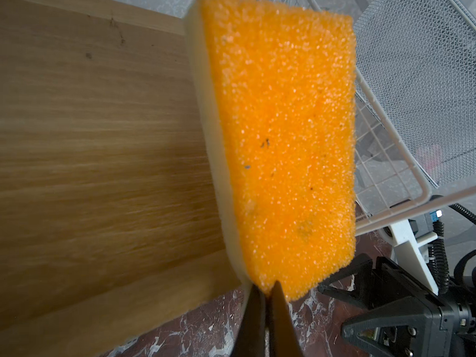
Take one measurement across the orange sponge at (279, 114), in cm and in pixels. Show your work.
Physical size ~ 10.7 cm
Edge pixels: (267, 0), (299, 297)
Size in pixels = sqrt((299 - 267)**2 + (297 - 0)**2) = 299 px
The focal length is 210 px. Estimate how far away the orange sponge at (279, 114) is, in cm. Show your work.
Distance = focal length * physical size / size in pixels = 210 * 10.7 / 299 = 7.5 cm
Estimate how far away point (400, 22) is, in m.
0.418
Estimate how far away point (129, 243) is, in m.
0.092
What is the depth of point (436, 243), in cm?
23.2
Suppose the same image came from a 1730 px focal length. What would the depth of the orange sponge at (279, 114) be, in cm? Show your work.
Distance = focal length * physical size / size in pixels = 1730 * 10.7 / 299 = 61.9 cm
